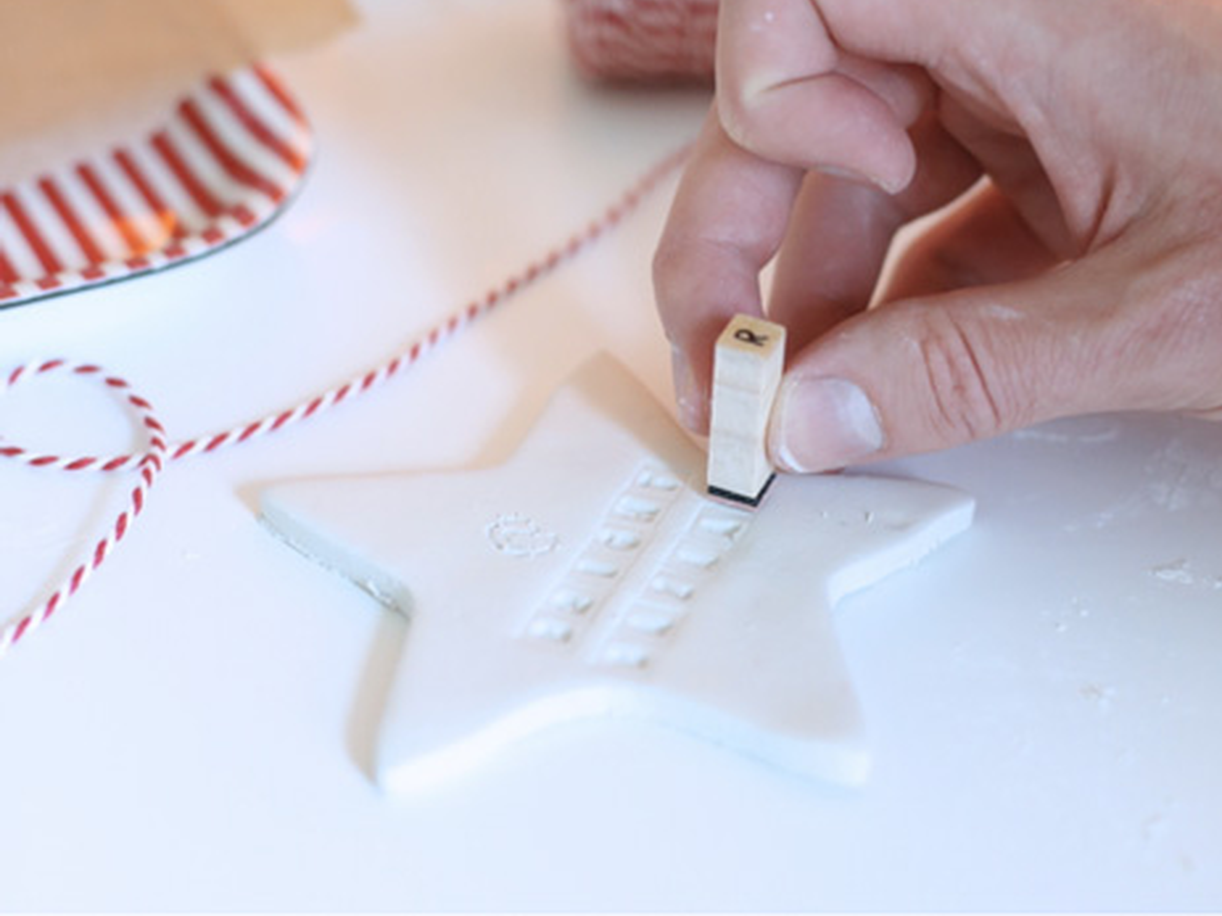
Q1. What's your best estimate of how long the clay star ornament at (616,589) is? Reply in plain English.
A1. Physically, the clay star ornament at (616,589) is about 0.098 m in length.

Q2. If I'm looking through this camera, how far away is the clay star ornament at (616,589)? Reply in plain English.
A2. The image puts the clay star ornament at (616,589) at a depth of 0.382 m.

